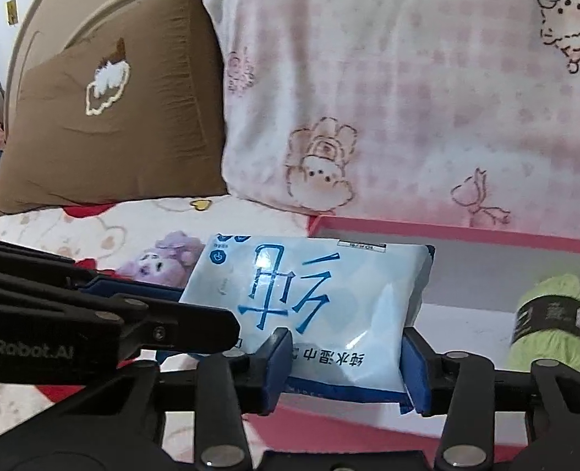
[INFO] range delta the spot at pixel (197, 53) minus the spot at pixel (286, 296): 43.8 cm.
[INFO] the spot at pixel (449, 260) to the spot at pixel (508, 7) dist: 27.8 cm.
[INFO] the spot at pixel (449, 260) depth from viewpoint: 37.2 cm.
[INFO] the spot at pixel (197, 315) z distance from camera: 13.5 cm.
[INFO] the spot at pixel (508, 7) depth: 33.7 cm.
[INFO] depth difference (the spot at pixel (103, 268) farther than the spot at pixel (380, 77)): 13.0 cm.
